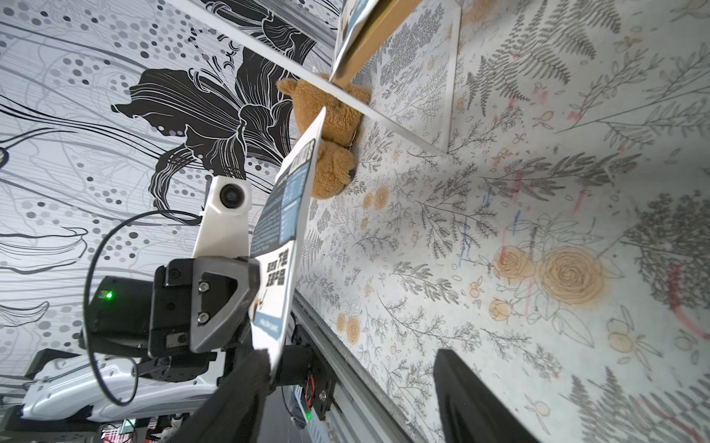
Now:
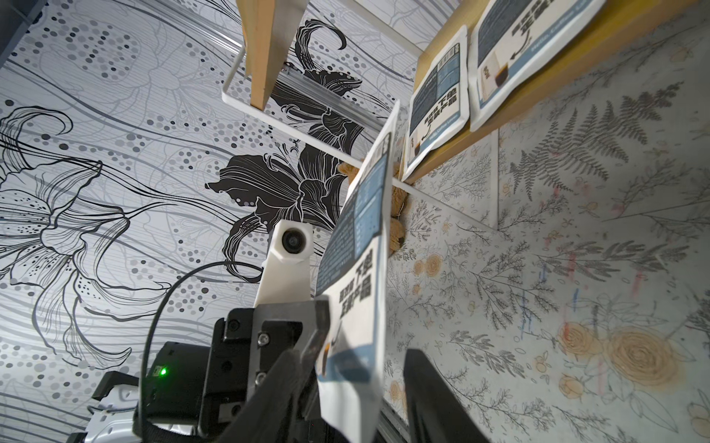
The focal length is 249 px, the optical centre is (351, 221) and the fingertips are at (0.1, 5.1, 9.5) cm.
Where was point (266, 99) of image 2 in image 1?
out of view
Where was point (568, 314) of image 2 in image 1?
[507, 238]
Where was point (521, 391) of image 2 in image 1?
[453, 317]
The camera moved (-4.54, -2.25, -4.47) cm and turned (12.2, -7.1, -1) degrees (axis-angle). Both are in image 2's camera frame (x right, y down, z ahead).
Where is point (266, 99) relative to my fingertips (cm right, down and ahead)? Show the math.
Match in image 1: out of view, so can't triangulate
Estimated depth: about 23.1 cm
Right of the camera: about -7.9 cm
Down from the camera: about -10.6 cm
From the fingertips = (right, down, depth) - fingertips = (-7.9, -10.6, 23.1) - (0.1, 5.1, 9.5) = (-8.0, -15.7, 13.6) cm
Between the fingers? no
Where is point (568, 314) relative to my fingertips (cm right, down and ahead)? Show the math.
Match in image 1: (507, 238)
Lens distortion: small, but non-square pixels can throw off triangulation
Estimated depth: about 24.0 cm
Right of the camera: about 21.0 cm
Down from the camera: about 8.4 cm
From the fingertips = (right, down, depth) - fingertips = (21.0, 8.4, 24.0) - (0.1, 5.1, 9.5) = (20.9, 3.3, 14.5) cm
Between the fingers? no
